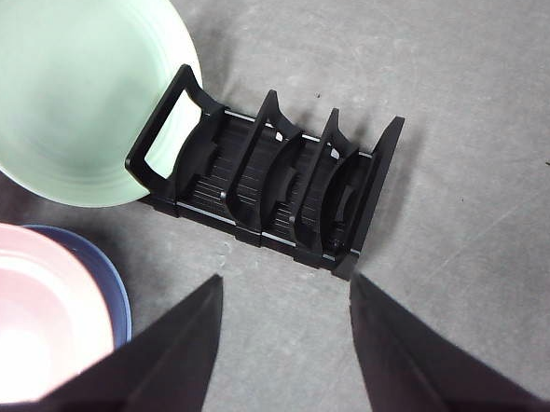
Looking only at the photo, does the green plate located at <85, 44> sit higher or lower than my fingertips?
higher
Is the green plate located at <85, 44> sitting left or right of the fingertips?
left
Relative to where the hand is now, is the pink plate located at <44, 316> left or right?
left
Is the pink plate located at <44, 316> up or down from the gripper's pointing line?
down
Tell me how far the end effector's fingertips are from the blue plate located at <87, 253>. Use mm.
approx. 276 mm
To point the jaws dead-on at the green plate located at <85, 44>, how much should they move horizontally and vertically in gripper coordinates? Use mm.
162 mm to the left, 56 mm up
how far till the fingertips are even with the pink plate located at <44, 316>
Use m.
approx. 0.174 m
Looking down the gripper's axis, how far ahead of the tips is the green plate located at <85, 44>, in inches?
approx. 10.2 in
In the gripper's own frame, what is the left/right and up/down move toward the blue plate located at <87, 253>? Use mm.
162 mm to the left, 103 mm down
